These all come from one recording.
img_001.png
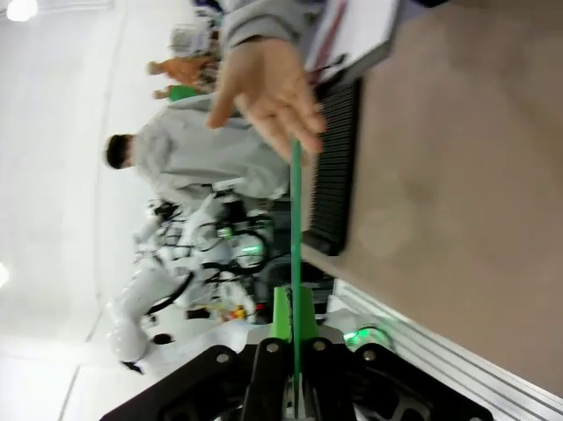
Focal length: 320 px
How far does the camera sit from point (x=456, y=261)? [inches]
17.7

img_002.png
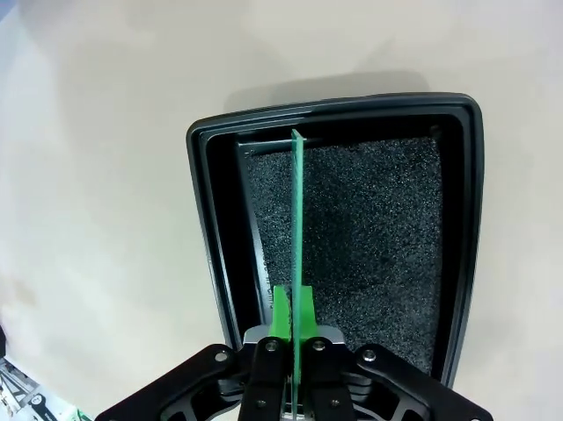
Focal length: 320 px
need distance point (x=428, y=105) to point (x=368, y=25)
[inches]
2.3

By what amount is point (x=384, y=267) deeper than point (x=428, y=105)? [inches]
1.5

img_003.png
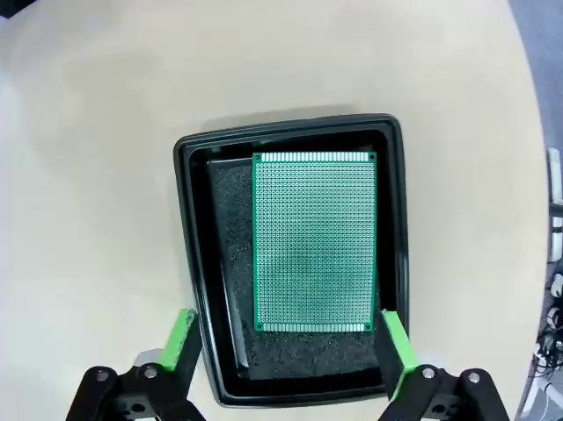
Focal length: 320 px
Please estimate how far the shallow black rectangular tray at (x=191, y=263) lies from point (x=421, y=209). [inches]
6.4

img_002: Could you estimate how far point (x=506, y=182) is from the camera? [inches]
5.7

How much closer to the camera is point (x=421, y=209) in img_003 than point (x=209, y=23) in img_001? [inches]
159.4

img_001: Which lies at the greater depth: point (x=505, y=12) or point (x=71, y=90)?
point (x=71, y=90)

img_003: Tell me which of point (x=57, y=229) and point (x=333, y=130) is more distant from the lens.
point (x=57, y=229)

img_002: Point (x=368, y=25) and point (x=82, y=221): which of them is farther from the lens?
point (x=82, y=221)

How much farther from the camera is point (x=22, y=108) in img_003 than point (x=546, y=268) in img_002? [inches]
3.0

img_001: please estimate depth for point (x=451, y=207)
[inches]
18.4

